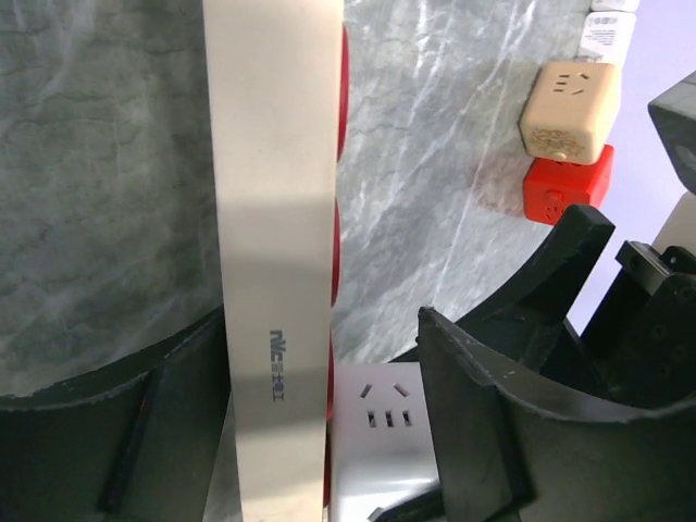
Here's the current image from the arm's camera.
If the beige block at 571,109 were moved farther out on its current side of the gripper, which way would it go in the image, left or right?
right

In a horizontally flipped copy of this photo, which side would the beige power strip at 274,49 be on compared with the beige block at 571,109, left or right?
right

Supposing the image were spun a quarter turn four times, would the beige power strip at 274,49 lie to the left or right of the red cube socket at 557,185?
left

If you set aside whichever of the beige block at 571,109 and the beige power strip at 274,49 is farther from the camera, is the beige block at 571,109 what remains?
no

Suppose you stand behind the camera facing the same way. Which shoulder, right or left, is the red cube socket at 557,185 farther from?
left

